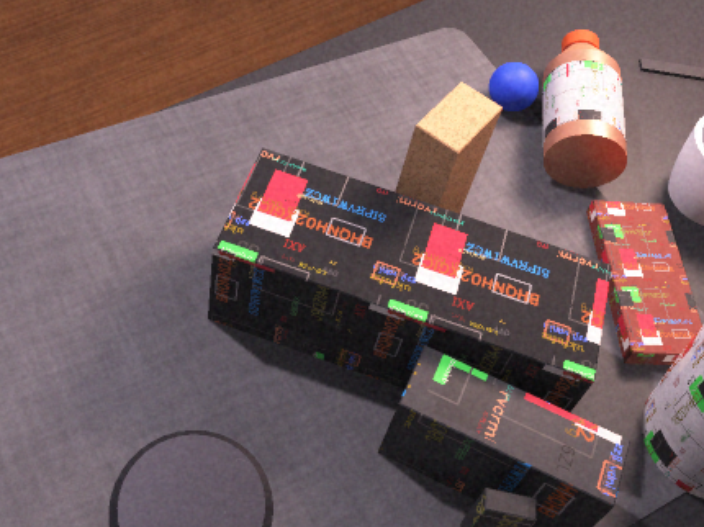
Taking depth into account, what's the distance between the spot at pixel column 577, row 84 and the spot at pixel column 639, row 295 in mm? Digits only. 166
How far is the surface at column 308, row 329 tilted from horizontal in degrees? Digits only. 90
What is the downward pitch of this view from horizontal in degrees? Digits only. 55
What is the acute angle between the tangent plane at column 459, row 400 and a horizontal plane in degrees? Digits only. 0
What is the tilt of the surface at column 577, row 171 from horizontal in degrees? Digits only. 90
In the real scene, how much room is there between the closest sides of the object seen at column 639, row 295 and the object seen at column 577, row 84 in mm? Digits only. 19
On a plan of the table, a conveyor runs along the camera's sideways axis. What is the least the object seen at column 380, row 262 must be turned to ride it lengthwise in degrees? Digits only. 17
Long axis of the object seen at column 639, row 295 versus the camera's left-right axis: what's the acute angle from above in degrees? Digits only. 87
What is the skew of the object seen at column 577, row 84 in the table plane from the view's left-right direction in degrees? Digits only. 83
